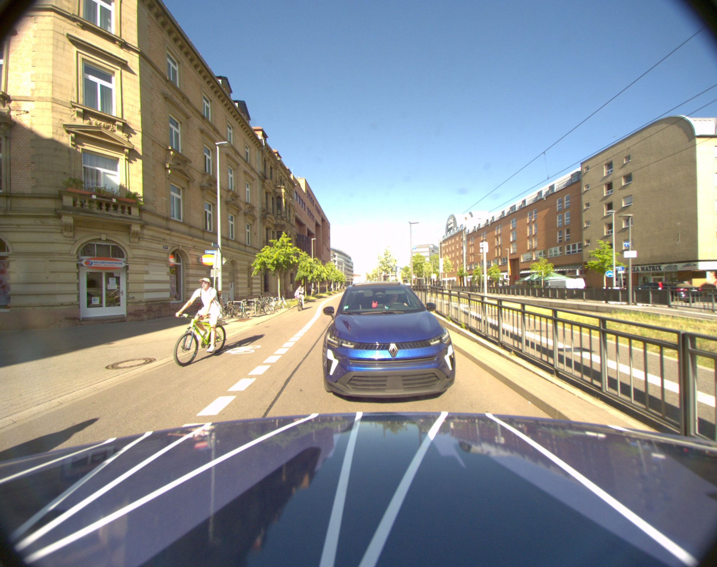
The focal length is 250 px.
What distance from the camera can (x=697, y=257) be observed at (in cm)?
2522

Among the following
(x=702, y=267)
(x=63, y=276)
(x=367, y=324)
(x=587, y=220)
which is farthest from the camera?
(x=587, y=220)

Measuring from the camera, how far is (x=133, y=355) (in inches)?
264

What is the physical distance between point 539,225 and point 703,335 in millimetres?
49872

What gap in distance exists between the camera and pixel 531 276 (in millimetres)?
43973

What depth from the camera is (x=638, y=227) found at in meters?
30.5

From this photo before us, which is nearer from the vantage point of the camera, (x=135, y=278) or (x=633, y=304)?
(x=135, y=278)

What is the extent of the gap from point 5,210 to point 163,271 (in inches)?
208

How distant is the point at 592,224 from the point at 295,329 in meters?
46.3

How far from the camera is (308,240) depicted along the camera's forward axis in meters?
41.5

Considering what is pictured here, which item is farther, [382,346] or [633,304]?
[633,304]

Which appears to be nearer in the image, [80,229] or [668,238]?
[80,229]

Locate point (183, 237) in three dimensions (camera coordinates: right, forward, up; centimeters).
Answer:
(-1003, 1430, 274)

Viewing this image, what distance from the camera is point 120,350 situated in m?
7.31

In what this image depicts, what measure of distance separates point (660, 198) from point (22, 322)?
5148 centimetres

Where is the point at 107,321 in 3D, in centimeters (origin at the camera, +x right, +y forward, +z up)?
(-1124, 1123, -155)

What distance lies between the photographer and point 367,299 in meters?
4.70

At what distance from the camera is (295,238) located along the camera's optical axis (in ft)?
121

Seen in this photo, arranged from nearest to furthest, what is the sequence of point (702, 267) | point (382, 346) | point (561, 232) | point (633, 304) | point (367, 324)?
point (382, 346), point (367, 324), point (633, 304), point (702, 267), point (561, 232)

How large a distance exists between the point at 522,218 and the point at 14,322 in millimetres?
67081

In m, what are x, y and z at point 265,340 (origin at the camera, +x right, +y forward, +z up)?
(-3.12, 8.29, -1.77)

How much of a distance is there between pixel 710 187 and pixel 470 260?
180 ft

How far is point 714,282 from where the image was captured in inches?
1062
